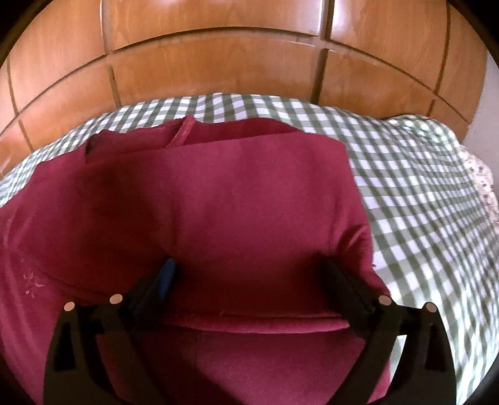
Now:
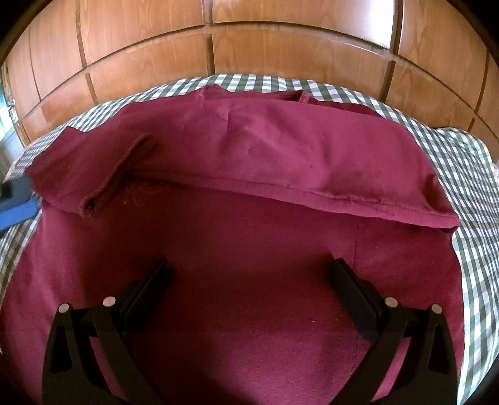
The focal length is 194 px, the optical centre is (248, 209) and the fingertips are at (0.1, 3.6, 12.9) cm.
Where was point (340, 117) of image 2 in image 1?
[210, 156]
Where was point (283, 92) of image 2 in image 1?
[173, 121]
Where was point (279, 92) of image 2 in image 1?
[169, 123]
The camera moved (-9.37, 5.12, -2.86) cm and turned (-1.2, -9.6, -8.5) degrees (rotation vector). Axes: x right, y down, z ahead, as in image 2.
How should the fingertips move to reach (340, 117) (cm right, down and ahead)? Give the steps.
Same point in image 1: (210, 156)
Lens distortion: too large to triangulate
Estimated depth ≈ 16.4 cm
Right of the camera ≈ 9.4 cm
Down from the camera ≈ -9.3 cm
From the fingertips = (right, down, depth) - fingertips = (9.4, -9.3, 16.4) - (0.1, 3.6, 12.9) = (9.3, -12.9, 3.5) cm
Would closing now pinch that exact spot? no
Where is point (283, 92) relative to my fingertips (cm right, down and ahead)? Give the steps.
Same point in image 1: (173, 121)
Lens distortion: too large to triangulate
Estimated depth ≈ 24.2 cm
Right of the camera ≈ 5.1 cm
Down from the camera ≈ -17.1 cm
From the fingertips = (right, down, depth) - fingertips = (5.1, -17.1, 24.2) - (0.1, 3.6, 12.9) = (5.0, -20.7, 11.3) cm
Would closing now pinch that exact spot? no
